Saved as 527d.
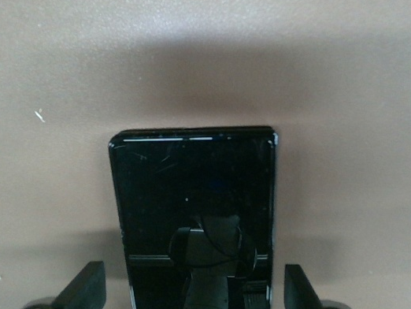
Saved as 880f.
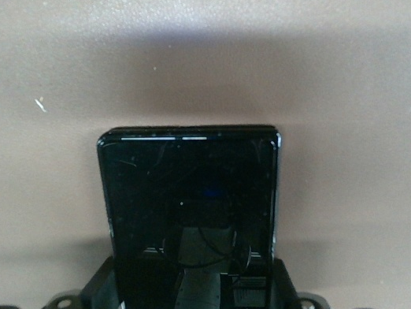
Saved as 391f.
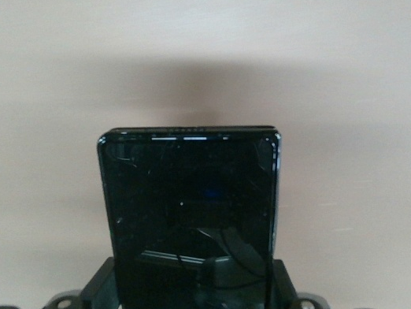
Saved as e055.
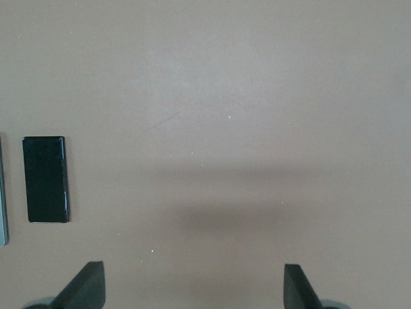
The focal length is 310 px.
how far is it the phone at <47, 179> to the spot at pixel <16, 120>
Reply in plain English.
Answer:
roughly 5 inches
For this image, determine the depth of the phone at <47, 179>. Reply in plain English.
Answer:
Somewhere near 22 inches.
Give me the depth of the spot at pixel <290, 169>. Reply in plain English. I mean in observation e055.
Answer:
Around 21 inches.
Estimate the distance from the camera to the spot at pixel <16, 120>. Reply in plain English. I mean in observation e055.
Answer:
22 inches from the camera.
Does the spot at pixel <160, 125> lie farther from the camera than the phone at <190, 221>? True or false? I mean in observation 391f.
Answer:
true
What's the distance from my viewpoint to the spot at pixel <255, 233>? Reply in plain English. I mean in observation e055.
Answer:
It's about 22 inches away.
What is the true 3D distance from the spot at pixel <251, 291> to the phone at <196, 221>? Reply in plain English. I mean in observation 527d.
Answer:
Close to 2 inches.
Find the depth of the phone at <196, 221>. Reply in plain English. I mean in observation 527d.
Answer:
Looks like 5 inches.
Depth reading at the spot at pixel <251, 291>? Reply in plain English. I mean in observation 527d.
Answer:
The camera is 6 inches from the spot at pixel <251, 291>.
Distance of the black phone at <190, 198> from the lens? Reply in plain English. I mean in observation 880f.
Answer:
5 inches, roughly.
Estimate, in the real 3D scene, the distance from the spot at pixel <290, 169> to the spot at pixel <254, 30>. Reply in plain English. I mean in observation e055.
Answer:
approx 10 inches
